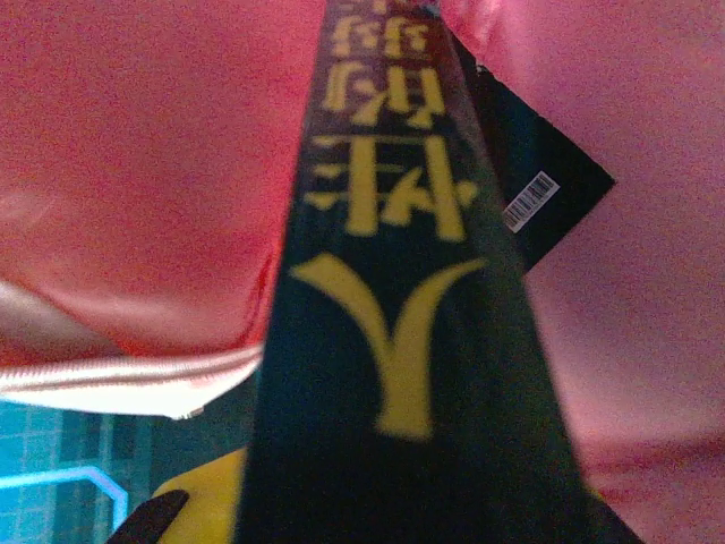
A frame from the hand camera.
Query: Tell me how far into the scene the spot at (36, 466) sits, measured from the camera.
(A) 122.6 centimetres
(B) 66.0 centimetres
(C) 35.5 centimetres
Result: (B)
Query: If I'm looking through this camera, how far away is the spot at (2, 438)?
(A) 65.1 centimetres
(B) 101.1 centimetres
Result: (A)
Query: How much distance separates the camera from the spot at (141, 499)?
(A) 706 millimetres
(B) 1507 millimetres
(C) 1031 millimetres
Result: (A)
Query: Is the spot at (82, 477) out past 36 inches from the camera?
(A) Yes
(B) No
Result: (B)
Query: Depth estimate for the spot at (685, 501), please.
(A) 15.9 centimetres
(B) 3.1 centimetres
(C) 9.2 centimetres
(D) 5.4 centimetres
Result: (A)
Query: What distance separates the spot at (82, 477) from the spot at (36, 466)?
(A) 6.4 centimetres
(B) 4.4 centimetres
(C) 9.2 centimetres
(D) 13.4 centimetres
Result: (A)
